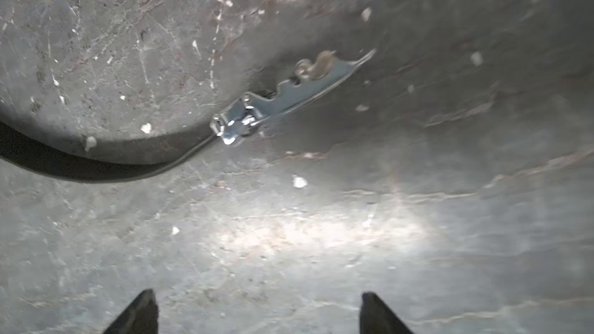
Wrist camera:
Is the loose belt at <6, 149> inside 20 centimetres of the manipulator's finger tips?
no
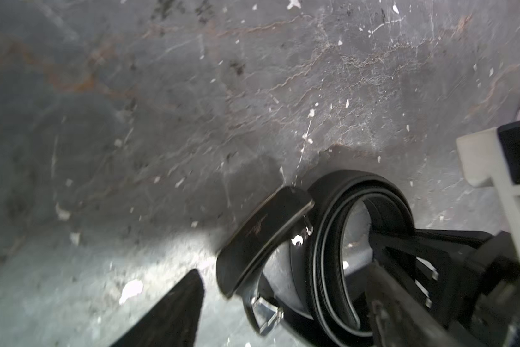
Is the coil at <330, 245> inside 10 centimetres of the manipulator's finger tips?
yes
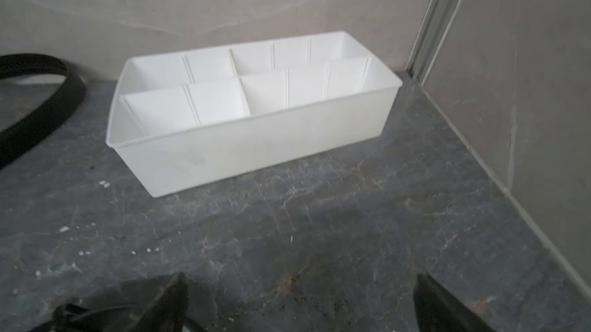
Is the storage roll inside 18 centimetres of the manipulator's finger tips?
no
